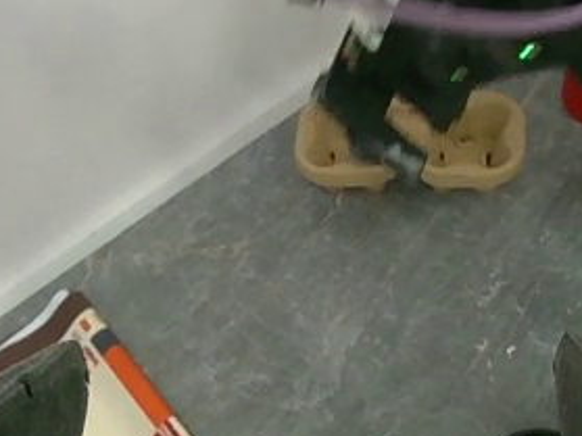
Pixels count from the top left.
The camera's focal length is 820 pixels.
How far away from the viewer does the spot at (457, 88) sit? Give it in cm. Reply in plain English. The camera is 53.1 centimetres from the spot at (457, 88).
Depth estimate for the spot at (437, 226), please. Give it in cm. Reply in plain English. About 77.5 centimetres.
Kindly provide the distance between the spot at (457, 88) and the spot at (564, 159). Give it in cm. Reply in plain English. Looks like 31.0 centimetres.
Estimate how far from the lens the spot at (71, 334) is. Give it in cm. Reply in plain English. Depth: 76.0 centimetres.
